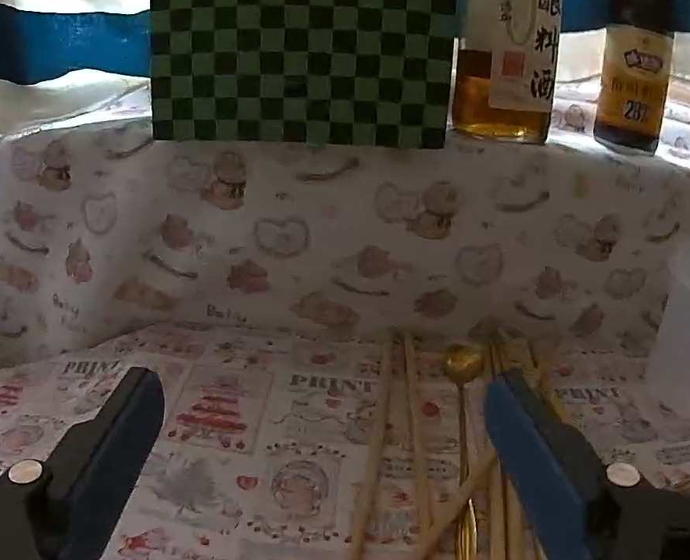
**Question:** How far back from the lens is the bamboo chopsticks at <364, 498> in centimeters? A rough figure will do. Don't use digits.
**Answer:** Twenty-two centimetres.

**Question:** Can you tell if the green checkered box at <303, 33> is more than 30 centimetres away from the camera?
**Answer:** No.

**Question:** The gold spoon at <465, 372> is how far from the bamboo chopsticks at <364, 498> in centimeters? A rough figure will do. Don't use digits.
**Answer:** Twelve centimetres.

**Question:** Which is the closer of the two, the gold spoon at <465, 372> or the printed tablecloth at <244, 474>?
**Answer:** The printed tablecloth.

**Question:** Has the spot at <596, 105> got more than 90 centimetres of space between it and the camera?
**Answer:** No.

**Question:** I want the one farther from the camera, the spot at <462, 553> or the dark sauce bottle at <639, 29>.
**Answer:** The dark sauce bottle at <639, 29>.

